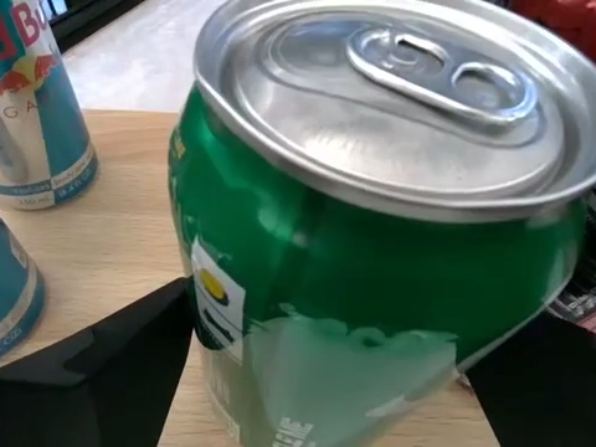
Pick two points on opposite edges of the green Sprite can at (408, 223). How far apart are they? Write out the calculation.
Physical size ≈ 6.7 cm
Endpoints: (175, 223), (582, 223)
Size in the image = 582 − 175 = 407 px
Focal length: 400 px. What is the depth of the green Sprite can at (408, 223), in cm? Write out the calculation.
Distance = focal length × physical size / size in the image = 400 × 6.7 / 407 = 6.6 cm
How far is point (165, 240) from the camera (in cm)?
17.9
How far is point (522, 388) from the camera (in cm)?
7.4
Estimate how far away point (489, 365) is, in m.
0.084
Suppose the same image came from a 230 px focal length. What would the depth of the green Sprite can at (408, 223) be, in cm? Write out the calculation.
Distance = focal length × physical size / size in the image = 230 × 6.7 / 407 = 3.8 cm
